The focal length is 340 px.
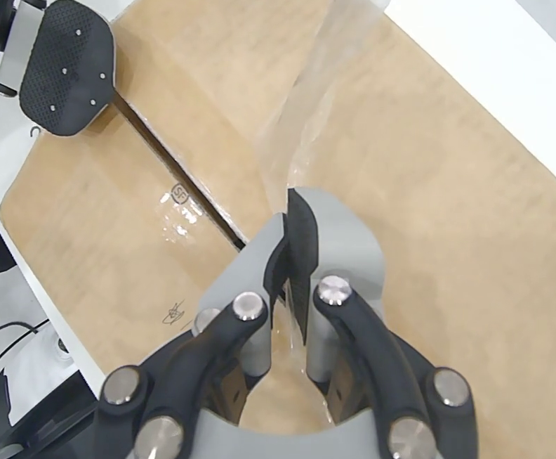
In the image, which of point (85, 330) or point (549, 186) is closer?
point (549, 186)

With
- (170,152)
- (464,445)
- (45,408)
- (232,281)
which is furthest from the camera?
(45,408)

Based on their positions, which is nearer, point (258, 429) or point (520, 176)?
point (520, 176)

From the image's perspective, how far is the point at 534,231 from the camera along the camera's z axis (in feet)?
0.445

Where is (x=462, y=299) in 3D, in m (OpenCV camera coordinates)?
(0.079, 0.032, 0.143)

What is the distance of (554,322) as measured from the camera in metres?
0.134

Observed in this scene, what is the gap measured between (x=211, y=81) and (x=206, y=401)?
150 millimetres

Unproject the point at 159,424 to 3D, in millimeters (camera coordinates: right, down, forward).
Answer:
(-20, 33, 61)

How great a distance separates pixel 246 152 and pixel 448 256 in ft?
0.345

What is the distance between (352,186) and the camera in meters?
0.155

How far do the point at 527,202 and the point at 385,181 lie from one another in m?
0.061

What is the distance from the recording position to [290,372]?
0.168m

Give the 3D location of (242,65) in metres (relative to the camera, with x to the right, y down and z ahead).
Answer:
(-0.019, -0.081, 0.166)

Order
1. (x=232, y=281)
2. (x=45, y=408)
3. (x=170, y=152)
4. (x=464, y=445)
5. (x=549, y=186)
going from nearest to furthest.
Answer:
(x=464, y=445) → (x=232, y=281) → (x=549, y=186) → (x=170, y=152) → (x=45, y=408)

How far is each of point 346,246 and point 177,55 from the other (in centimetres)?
14.8

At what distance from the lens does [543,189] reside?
13.3cm

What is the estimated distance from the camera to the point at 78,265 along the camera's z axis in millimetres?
202

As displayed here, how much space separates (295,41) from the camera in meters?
0.157

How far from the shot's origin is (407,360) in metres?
0.071

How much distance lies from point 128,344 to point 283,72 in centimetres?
16.7

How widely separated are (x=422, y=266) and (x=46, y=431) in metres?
0.901

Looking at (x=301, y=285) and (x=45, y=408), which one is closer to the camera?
(x=301, y=285)

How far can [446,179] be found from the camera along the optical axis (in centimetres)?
14.4
